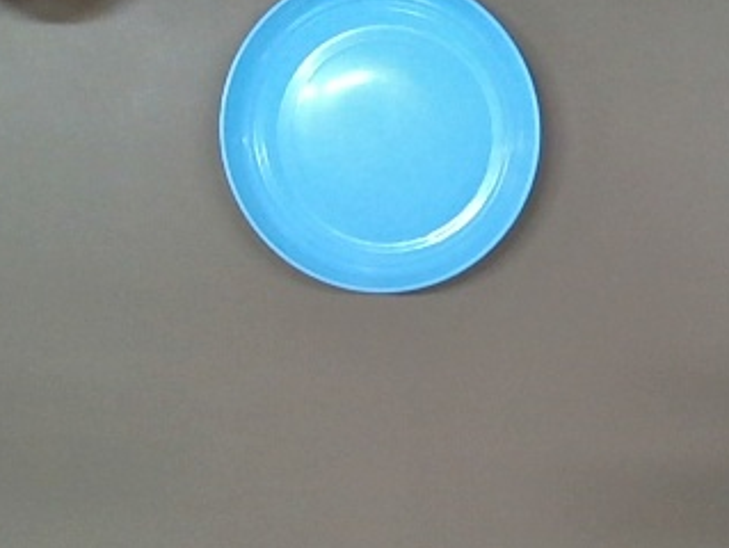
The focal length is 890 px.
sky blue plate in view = yes
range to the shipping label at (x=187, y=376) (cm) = no shipping label in this image
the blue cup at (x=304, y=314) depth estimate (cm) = not in view
